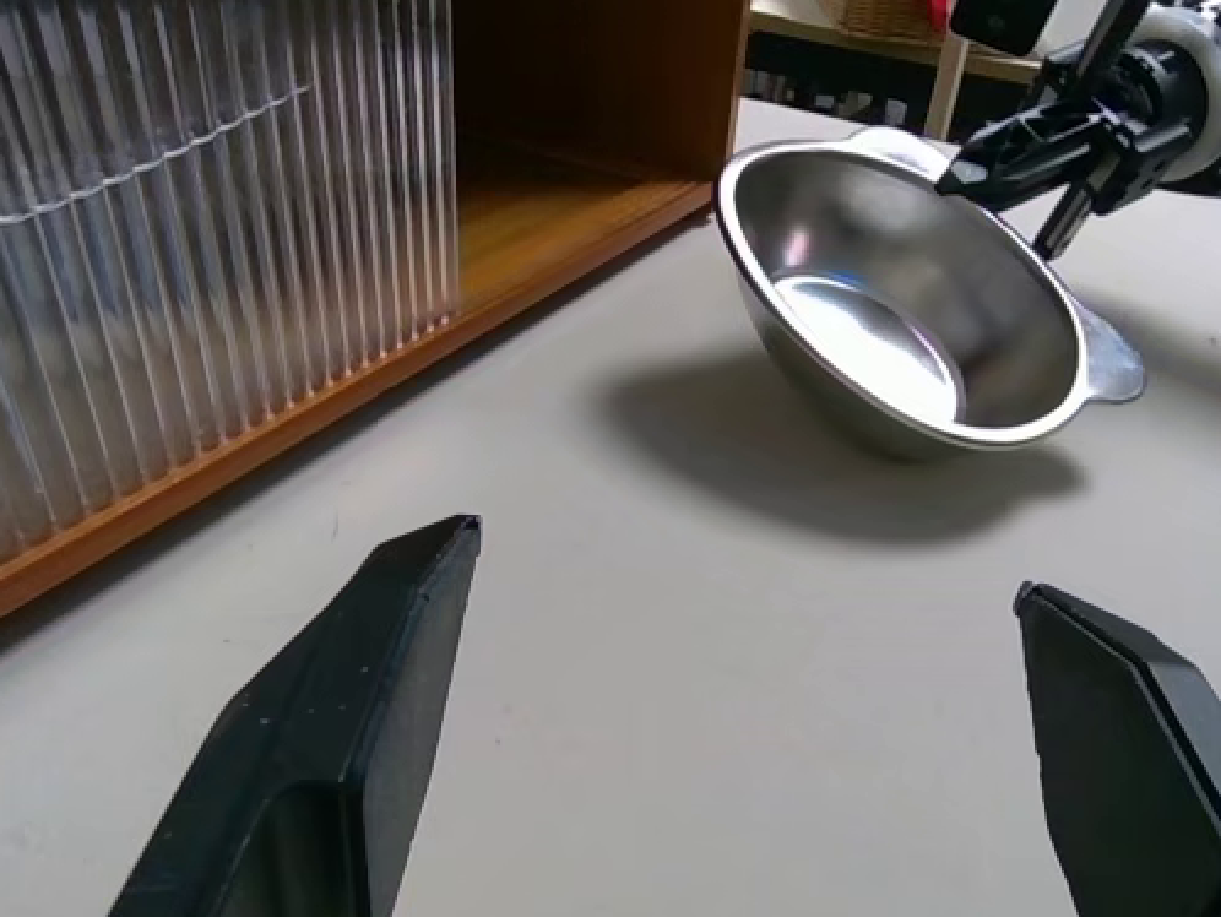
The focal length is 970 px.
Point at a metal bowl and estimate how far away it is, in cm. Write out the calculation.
Location: (901, 302)
Opposite edges: (752, 150), (1036, 438)
Size in pixels = √((1036 − 752)² + (438 − 150)²) = 404 px
True size ≈ 14.0 cm
Distance from the camera = focal length × true size / size in pixels = 970 × 14.0 / 404 = 33.6 cm
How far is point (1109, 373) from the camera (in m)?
0.396
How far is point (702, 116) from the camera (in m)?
0.470
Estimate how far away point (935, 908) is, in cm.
19.6
